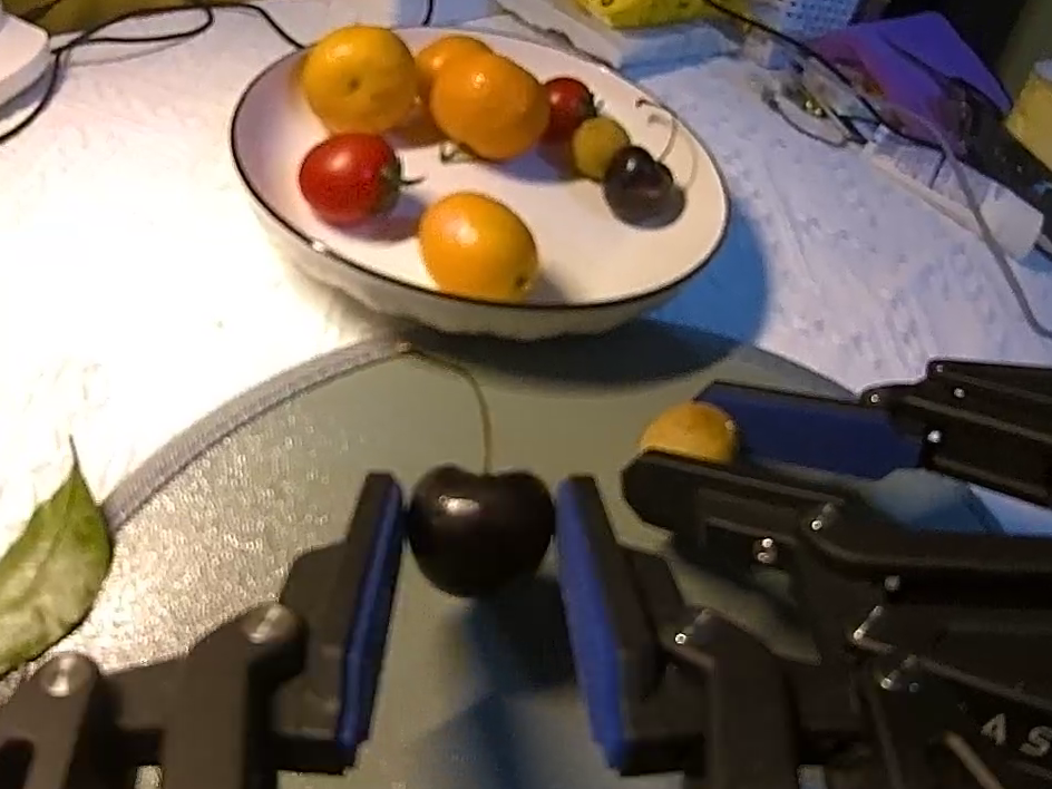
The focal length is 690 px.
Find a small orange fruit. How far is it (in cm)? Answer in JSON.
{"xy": [476, 244], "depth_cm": 18.7}
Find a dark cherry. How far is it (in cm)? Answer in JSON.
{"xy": [481, 531], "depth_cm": 11.6}
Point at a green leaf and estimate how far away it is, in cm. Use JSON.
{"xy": [42, 585], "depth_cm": 12.3}
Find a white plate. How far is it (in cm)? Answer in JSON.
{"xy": [605, 269], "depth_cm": 23.1}
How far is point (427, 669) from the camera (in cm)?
13.3
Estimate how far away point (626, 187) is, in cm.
23.8
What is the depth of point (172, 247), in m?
0.207
